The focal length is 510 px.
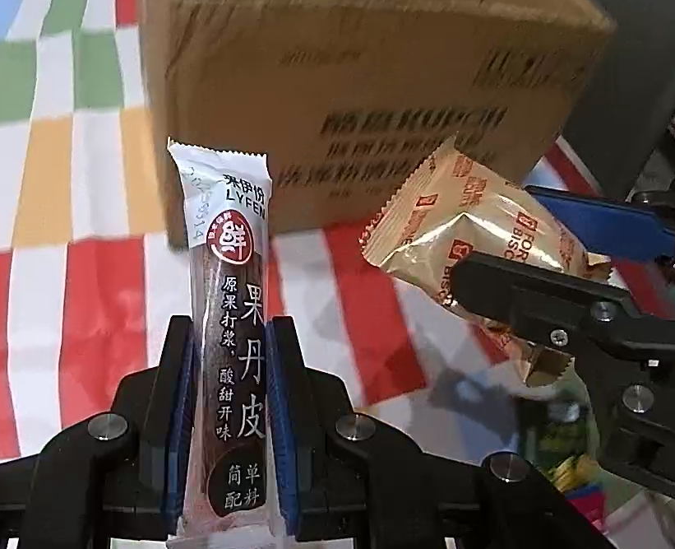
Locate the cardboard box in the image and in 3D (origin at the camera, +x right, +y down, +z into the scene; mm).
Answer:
[352, 56], at (8, -81, 179)

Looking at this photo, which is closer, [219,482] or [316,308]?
[219,482]

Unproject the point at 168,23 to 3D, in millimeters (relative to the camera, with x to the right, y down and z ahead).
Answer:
(-54, -83, 145)

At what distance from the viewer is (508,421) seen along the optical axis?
0.826 feet

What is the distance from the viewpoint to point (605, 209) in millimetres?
145

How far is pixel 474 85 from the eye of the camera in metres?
0.215

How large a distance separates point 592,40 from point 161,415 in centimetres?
25.0

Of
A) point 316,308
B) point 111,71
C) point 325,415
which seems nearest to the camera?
point 325,415

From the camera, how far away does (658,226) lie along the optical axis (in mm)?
136

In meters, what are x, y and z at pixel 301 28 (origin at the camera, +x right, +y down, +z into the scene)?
(-0.010, -0.084, 0.160)

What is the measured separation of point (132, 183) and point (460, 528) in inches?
10.34

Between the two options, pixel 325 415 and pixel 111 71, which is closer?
pixel 325 415

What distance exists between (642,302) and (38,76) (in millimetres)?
475

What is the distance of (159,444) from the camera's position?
0.076 m

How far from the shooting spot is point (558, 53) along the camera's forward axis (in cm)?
21.4

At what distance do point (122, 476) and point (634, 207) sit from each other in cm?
15.5

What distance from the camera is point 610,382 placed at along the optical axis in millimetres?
96

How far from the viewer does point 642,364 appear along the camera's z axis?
95 mm
